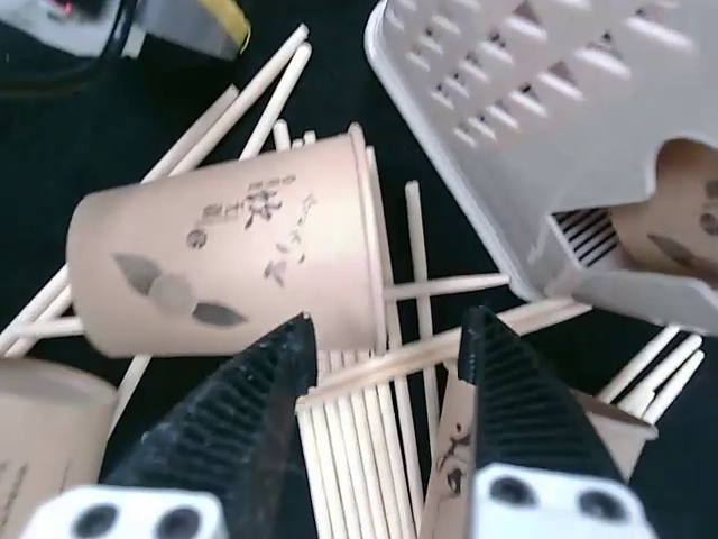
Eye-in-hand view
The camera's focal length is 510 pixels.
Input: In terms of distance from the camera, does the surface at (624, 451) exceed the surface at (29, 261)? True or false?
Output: false
